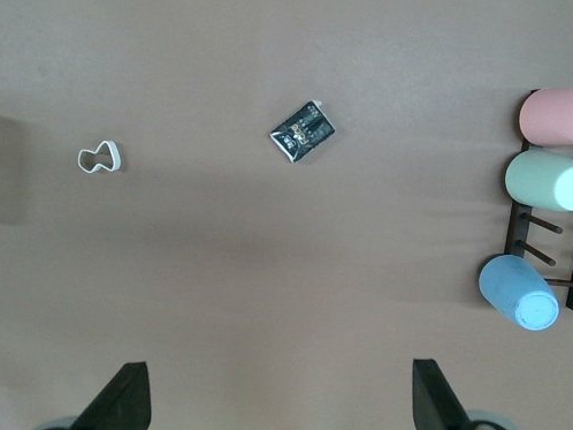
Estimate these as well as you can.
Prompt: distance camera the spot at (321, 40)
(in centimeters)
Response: Approximately 60.6 cm

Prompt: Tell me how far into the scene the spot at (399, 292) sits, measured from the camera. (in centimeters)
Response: Approximately 66.6 cm

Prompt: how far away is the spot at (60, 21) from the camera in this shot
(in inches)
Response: Approximately 24.5 in

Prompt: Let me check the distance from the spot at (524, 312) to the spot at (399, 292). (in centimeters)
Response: Approximately 18.5 cm

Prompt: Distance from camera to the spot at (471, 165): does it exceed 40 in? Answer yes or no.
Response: No

